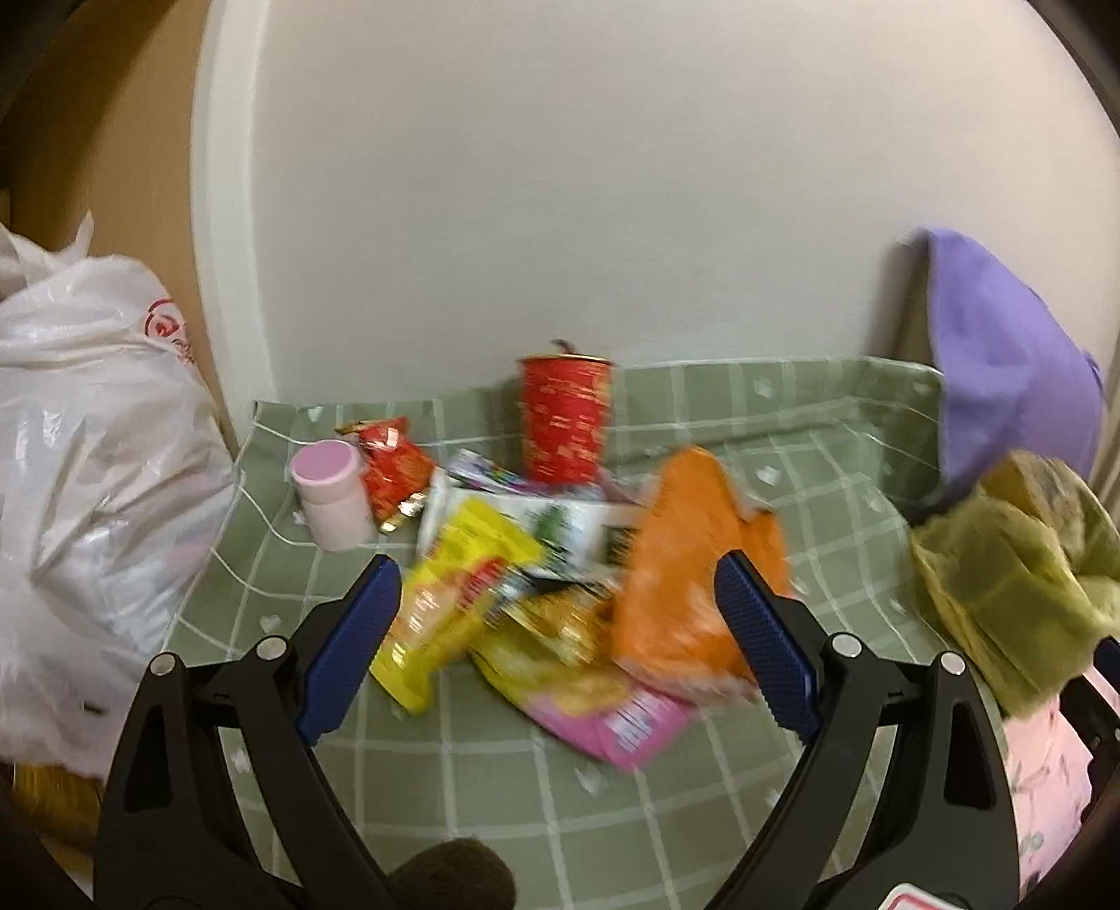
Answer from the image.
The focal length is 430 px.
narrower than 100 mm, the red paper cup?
yes

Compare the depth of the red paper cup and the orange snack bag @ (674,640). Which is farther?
Of the two, the red paper cup and the orange snack bag @ (674,640), the farther is the red paper cup.

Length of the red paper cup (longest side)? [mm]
The estimated length of the red paper cup is 85 mm.

